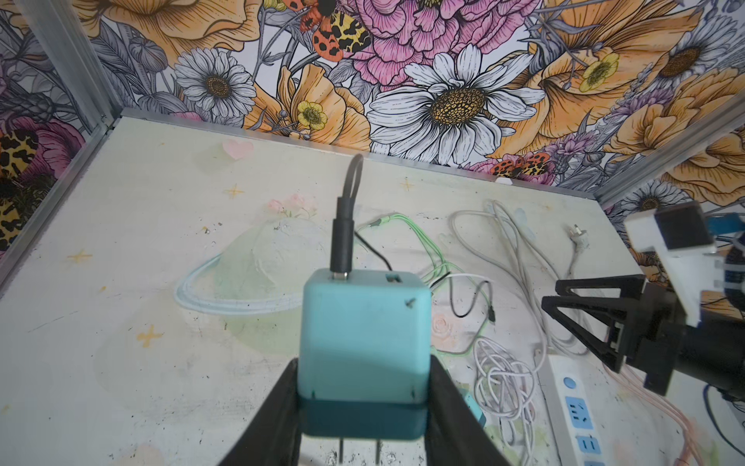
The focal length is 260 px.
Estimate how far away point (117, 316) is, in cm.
30.4
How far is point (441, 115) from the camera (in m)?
0.539
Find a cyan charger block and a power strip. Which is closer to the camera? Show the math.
Cyan charger block: at (363, 363), depth: about 7.9 cm
Power strip: at (580, 447), depth: about 33.8 cm
Depths: 7.9 < 33.8
Closer to the camera: cyan charger block
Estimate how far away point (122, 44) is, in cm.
40.8
